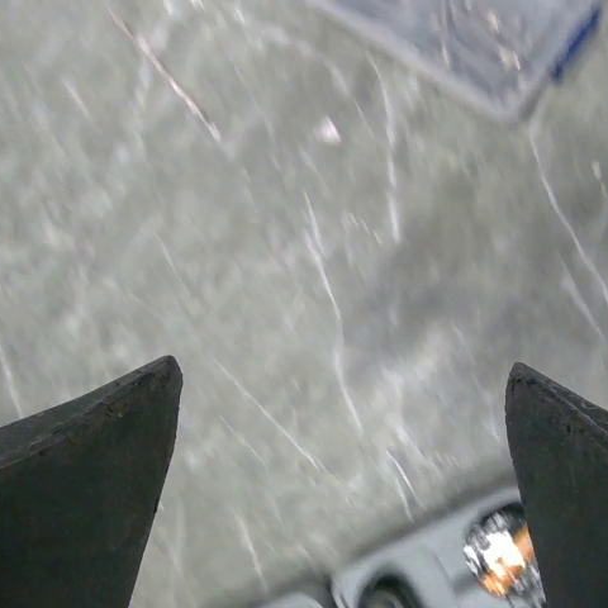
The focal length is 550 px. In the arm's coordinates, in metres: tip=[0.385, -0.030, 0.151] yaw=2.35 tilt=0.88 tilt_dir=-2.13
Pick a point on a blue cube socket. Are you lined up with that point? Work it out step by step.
Blue cube socket: at (490, 47)
Going straight down, the gripper lands at: (425, 331)
Offset right in the image ~ 0.032 m
Offset up in the image ~ 0.142 m
Image right, in the arm's axes = (cos(yaw), sin(yaw)) = (cos(2.35), sin(2.35)) = (-0.703, 0.711)
Image up, in the arm's axes = (-sin(yaw), cos(yaw)) = (-0.711, -0.703)
Move = offset right * image right + offset up * image up = 0.032 * (-0.703, 0.711) + 0.142 * (-0.711, -0.703) = (-0.123, -0.077) m
New position = tip + move = (0.385, -0.030) + (-0.123, -0.077) = (0.262, -0.107) m
Length of the move = sqrt((-0.123)**2 + (-0.077)**2) = 0.145 m
Lined up (within 0.02 m)? 0.145 >= 0.02, so no
